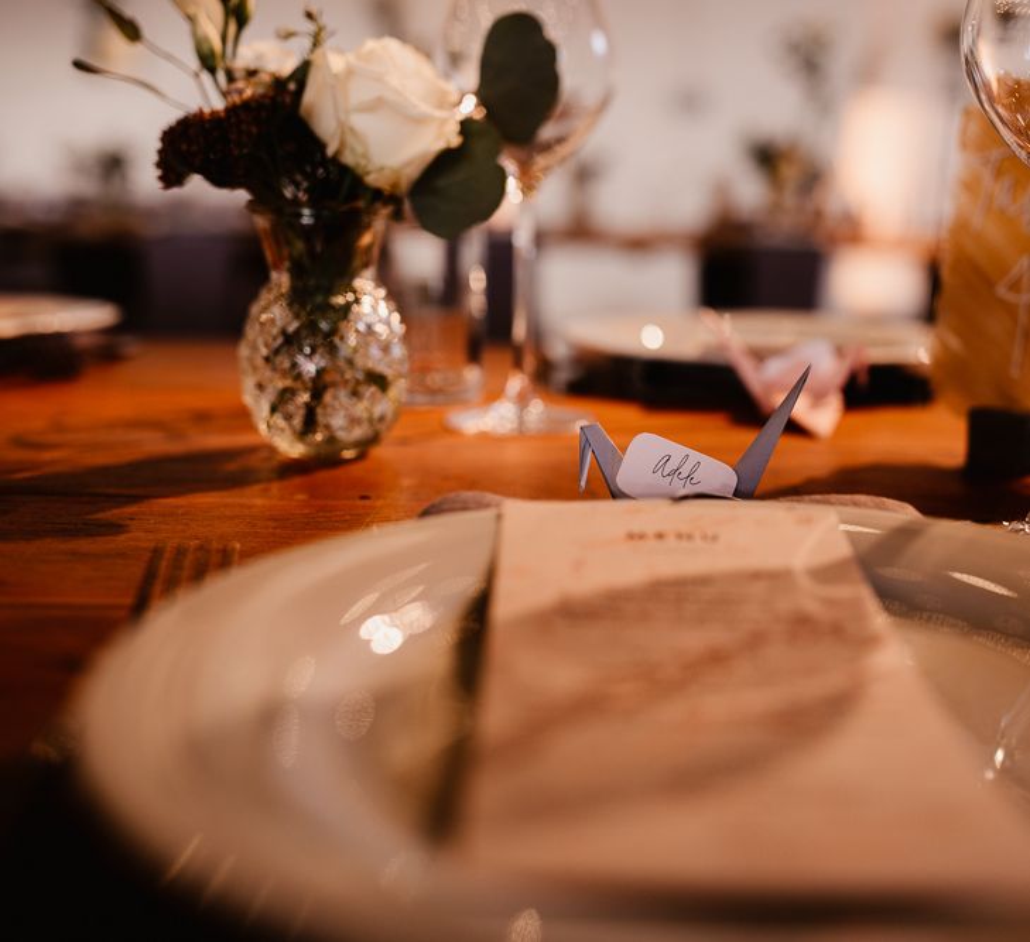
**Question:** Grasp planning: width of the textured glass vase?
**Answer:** 2.9 inches.

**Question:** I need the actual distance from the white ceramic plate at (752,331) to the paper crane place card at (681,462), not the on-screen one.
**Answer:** 23.4 inches.

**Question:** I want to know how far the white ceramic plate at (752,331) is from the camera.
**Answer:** 44.4 inches.

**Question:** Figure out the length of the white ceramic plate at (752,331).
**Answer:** 9.8 inches.

